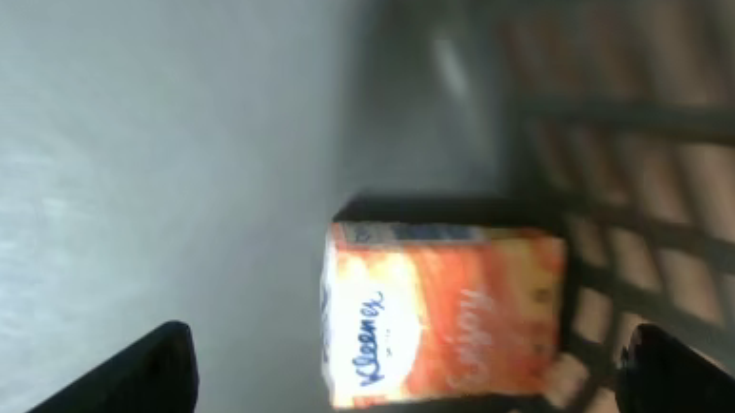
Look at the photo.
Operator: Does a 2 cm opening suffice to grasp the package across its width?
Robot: no
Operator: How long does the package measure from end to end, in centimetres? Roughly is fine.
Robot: 8 cm
